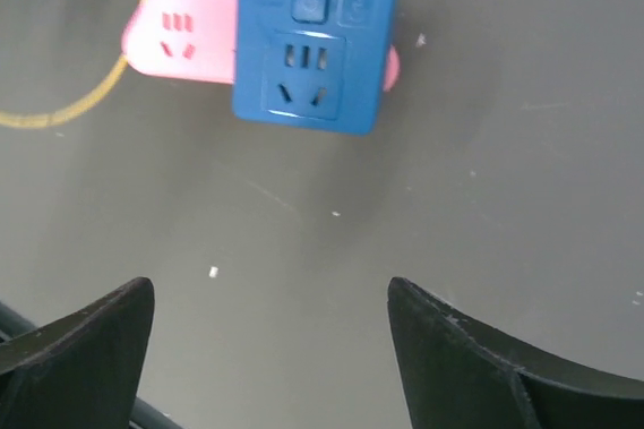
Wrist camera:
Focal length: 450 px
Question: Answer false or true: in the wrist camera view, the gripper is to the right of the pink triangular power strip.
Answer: True.

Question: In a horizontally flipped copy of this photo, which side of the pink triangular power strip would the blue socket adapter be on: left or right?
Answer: Left.

